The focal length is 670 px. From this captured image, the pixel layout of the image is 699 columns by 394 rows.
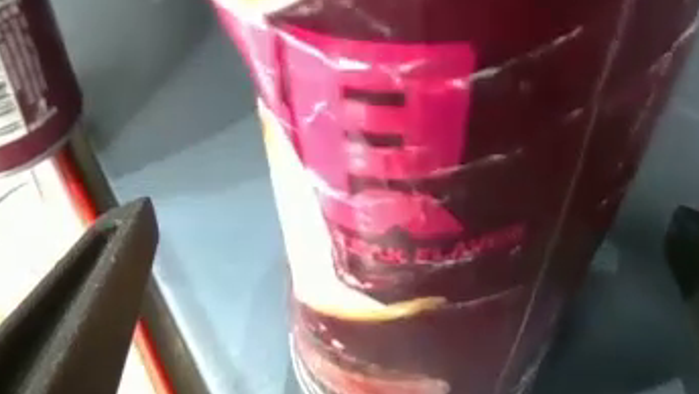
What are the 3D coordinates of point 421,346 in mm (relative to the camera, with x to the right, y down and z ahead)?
(12, 25, 110)

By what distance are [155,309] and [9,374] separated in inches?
4.53

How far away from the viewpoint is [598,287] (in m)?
0.189

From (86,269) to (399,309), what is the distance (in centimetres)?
4.8

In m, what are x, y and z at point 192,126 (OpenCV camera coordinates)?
(-0.053, -0.023, 0.229)

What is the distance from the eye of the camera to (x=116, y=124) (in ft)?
0.768

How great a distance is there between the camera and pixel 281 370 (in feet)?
0.594

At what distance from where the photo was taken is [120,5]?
267 millimetres

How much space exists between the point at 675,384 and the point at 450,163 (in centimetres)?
13.3

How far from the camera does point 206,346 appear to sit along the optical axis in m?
0.186

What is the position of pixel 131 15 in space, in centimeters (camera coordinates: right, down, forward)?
(-8.4, -7.0, 26.3)

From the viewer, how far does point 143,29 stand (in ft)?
0.846

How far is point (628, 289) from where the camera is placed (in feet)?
0.615

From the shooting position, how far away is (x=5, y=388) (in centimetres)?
8.3

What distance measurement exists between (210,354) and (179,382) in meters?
0.012

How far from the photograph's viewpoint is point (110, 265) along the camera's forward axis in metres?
0.101

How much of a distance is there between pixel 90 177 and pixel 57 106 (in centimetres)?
3.4
